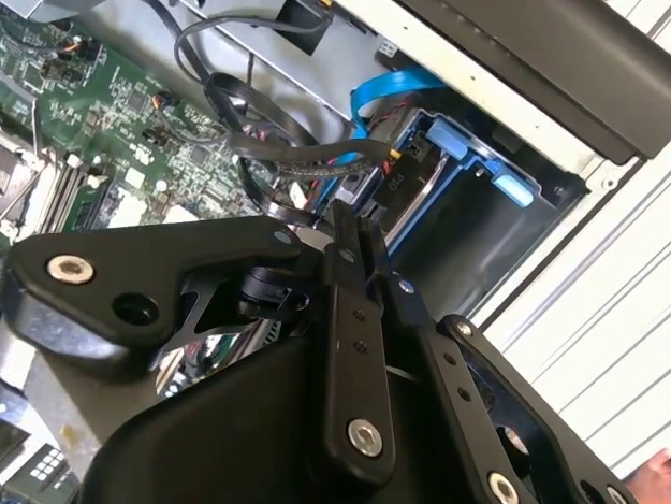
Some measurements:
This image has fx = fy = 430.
For this image, is the surface at (579,197) less than 400 mm away from the camera? Write 1 for yes and 0 for no. -> 1
quick check: the surface at (42,200) or the surface at (456,226) closer to cam? Answer in a sentence. -> Between the surface at (42,200) and the surface at (456,226), the one more in the foreground is the surface at (456,226).
Which one's nearer, the surface at (490,235) or the surface at (368,274)? Answer in a sentence. -> For the surface at (490,235) versus the surface at (368,274), closer to the camera is the surface at (368,274).
From where this photo was taken, how far away is the surface at (97,154)? Answer in a sentence. -> The range from the camera to the surface at (97,154) is 327 mm.
What's the distance from my viewpoint to the surface at (254,310)? Answer in a sentence. -> The surface at (254,310) has a depth from the camera of 111 mm.
